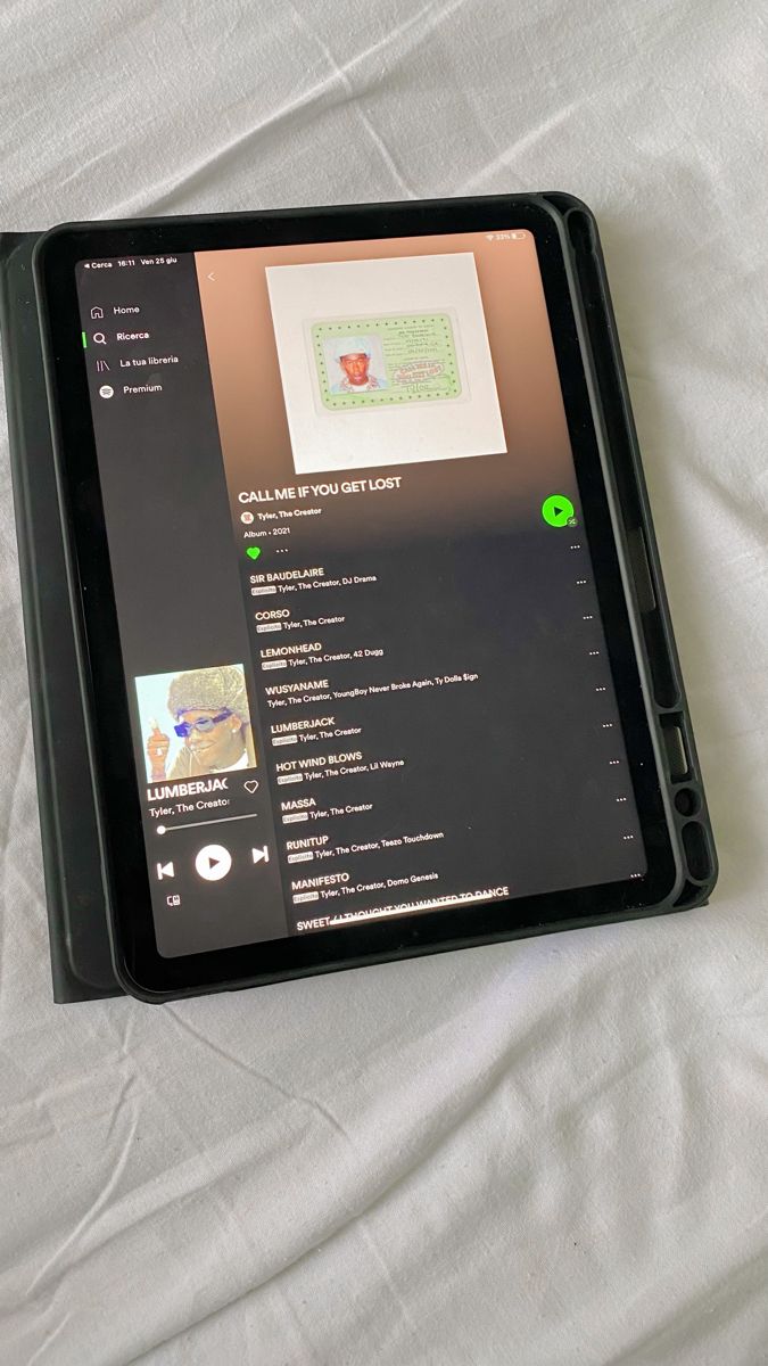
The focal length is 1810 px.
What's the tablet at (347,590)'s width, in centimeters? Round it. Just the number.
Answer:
18
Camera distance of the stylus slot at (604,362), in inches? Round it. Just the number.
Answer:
24
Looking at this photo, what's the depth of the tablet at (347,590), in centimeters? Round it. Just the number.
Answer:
59
